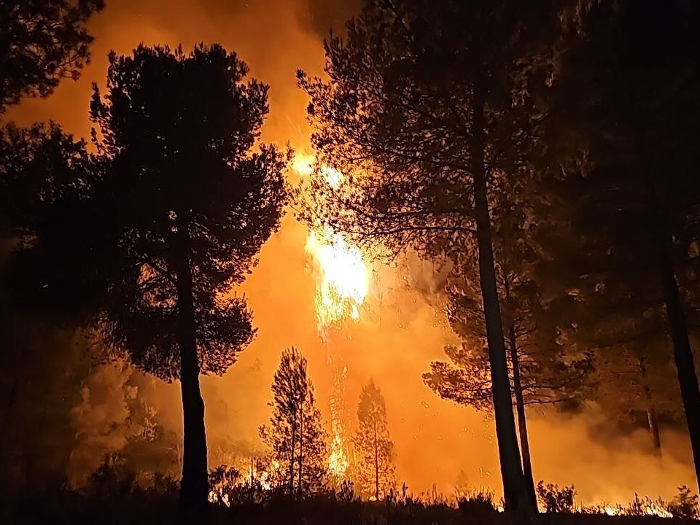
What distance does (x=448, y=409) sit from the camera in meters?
52.7

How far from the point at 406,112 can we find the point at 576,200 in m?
4.12

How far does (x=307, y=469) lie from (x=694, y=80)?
20643mm

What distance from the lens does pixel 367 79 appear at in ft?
35.5

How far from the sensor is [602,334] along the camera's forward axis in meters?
12.2

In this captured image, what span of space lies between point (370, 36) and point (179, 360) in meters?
8.37

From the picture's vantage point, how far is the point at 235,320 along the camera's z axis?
1248cm

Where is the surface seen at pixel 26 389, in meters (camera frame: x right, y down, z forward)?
(-12.36, 4.84, 20.52)

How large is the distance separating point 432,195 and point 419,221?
0.72 meters

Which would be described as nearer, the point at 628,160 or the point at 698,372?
the point at 628,160

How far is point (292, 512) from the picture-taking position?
330 inches

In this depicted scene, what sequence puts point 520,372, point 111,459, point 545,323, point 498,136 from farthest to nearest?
point 111,459 → point 520,372 → point 545,323 → point 498,136

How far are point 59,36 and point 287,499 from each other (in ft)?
35.0

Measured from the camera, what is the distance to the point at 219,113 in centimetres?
1216

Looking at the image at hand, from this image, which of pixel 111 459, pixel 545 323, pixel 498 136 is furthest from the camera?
pixel 111 459

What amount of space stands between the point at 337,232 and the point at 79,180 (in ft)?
18.2

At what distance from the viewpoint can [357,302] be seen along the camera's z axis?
227ft

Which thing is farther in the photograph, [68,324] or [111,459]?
[111,459]

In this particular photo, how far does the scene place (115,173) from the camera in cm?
1111

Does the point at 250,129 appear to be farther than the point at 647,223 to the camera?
Yes

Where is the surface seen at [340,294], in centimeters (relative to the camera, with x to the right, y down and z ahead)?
(-120, 395, 6507)

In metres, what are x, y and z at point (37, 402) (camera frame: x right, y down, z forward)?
(-12.13, 5.42, 20.85)

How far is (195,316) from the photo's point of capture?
12.2 meters
